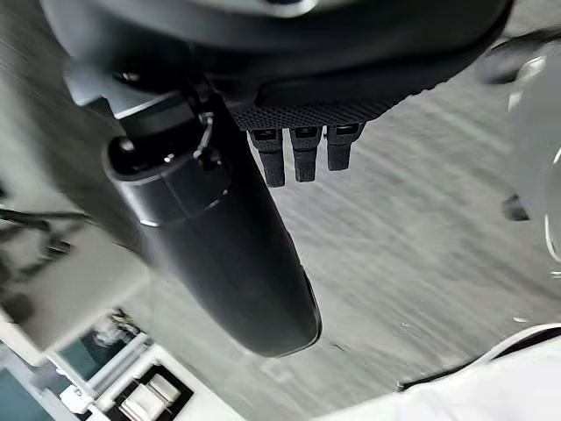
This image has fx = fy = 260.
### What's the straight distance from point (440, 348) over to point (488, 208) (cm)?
~49.8cm

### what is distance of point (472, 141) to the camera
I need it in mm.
~554mm

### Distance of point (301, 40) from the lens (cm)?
~4.9cm

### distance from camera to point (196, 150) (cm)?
~5.7cm

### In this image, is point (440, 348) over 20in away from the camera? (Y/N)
Y

